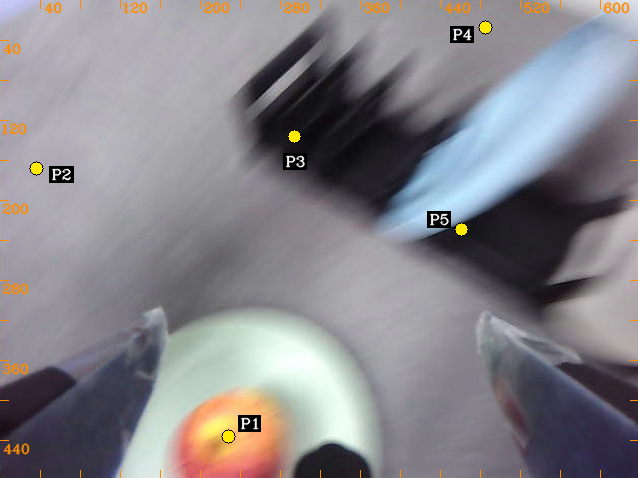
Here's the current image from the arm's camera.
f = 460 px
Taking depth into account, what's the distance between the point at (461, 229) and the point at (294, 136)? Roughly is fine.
Looks like 18 centimeters.
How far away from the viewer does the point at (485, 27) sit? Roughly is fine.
Roughly 55 centimeters.
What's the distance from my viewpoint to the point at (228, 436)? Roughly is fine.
Its depth is about 27 centimeters.
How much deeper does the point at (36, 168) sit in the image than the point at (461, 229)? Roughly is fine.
8 centimeters behind.
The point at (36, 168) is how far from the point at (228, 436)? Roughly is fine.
Straight line: 37 centimeters.
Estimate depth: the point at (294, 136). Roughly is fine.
I'd estimate 43 centimeters.
